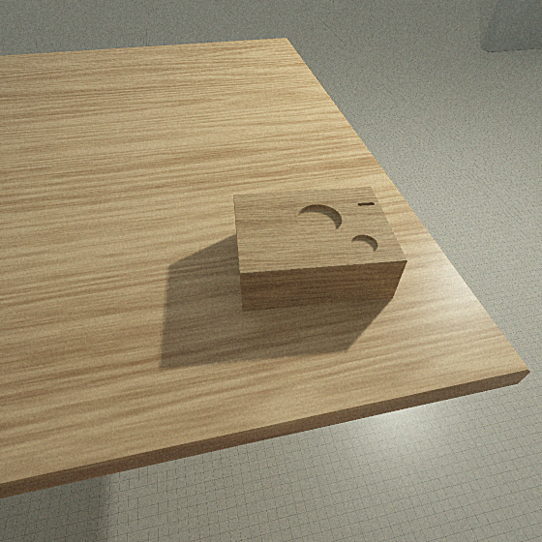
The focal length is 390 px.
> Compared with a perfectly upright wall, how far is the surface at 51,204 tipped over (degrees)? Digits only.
90
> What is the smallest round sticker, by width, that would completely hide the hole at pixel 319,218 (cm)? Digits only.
5.0
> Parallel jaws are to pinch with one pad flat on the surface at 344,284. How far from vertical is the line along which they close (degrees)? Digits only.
90
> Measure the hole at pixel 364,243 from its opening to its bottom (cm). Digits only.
0.4
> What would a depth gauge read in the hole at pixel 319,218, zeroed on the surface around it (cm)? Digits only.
0.6
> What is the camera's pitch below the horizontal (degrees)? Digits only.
48
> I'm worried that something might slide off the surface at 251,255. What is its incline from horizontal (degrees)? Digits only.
0
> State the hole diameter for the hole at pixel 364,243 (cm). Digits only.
2.8
